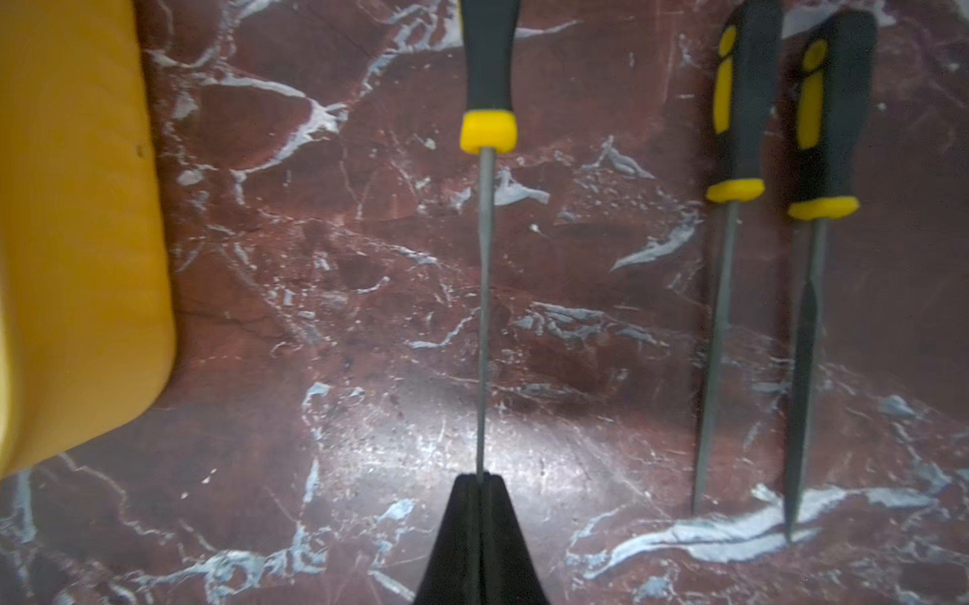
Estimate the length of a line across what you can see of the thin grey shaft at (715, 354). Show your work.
True size: about 11.5 cm
Endpoints: (695, 514), (735, 201)
Size in pixels = sqrt((735 - 695)^2 + (514 - 201)^2) = 316 px
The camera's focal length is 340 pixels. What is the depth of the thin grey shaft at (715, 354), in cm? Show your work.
Distance = focal length * true size / size in pixels = 340 * 11.5 / 316 = 12.4 cm
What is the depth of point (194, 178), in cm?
16.6
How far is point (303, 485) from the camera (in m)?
0.163
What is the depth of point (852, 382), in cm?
12.7
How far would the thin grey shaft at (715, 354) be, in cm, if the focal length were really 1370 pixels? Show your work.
Distance = focal length * true size / size in pixels = 1370 * 11.5 / 316 = 49.9 cm
